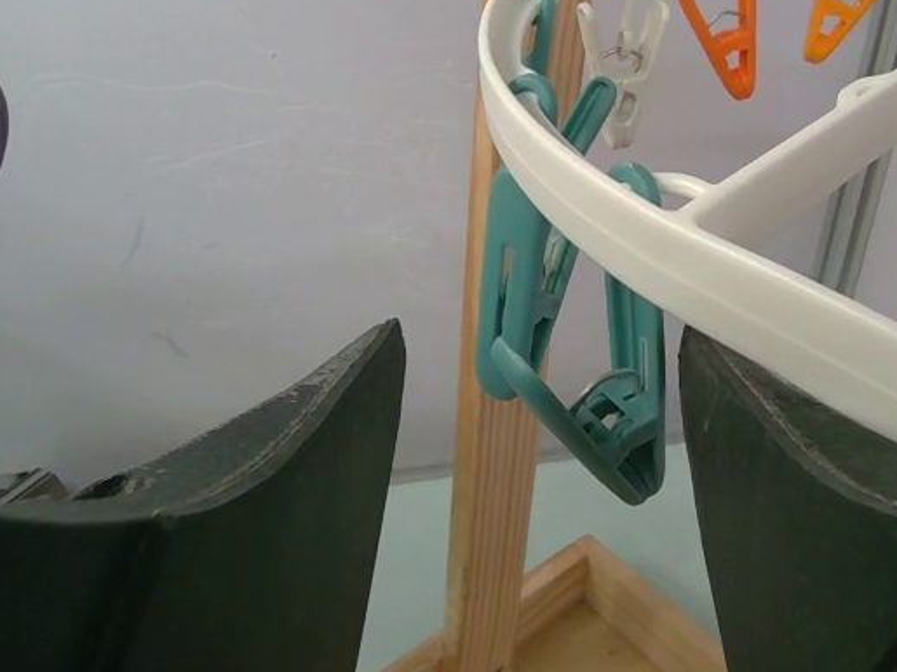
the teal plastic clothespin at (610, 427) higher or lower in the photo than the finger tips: lower
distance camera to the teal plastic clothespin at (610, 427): 17.3 cm
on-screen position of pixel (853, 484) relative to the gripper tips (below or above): below
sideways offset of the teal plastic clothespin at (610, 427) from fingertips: 1.6 cm right
